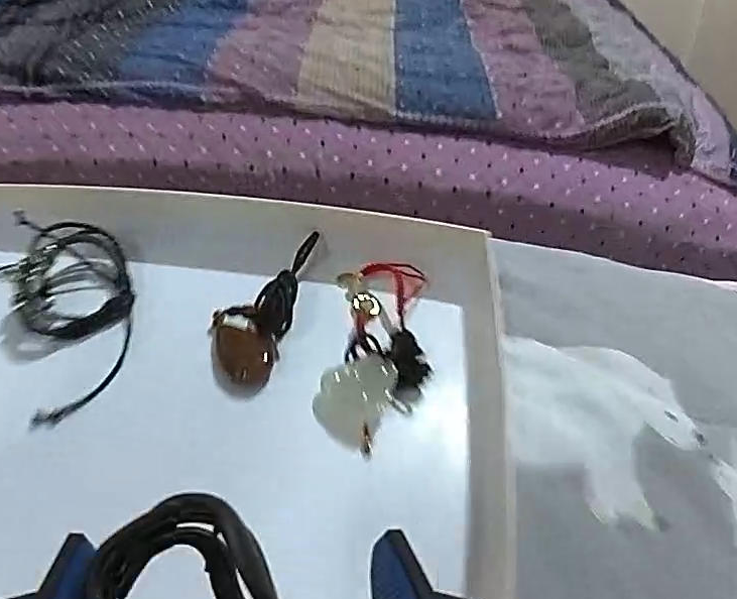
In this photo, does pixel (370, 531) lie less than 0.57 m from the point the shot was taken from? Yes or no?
Yes.
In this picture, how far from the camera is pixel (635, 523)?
0.254 m.
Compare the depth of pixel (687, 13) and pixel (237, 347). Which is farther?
Pixel (687, 13).
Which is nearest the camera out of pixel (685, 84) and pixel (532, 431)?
Pixel (532, 431).
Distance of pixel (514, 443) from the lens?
0.277 m.
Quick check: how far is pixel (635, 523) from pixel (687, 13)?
2.341 m.
